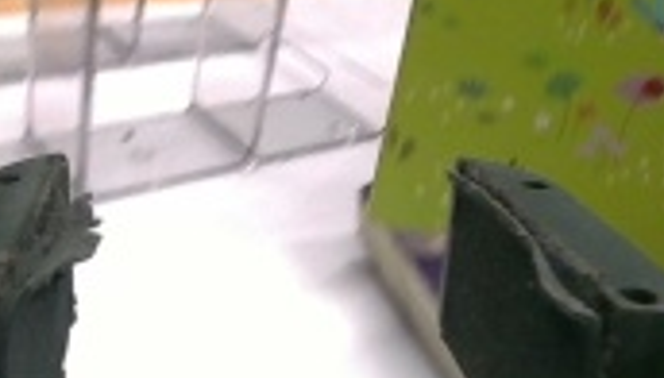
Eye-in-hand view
Taking depth into account, pixel column 225, row 136 and pixel column 260, row 133 are 1.5 cm apart.
Looking through the camera, pixel column 225, row 136 is about 36.0 cm away.
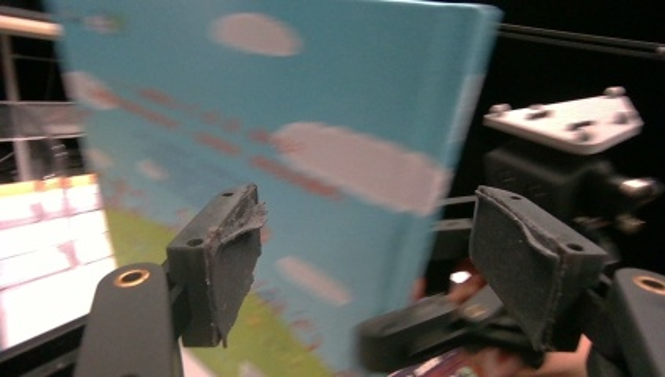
Taking depth into account, pixel column 499, row 307 and pixel column 342, row 80 are 10.9 cm apart.
Looking through the camera, pixel column 562, row 259 is about 6.7 cm away.
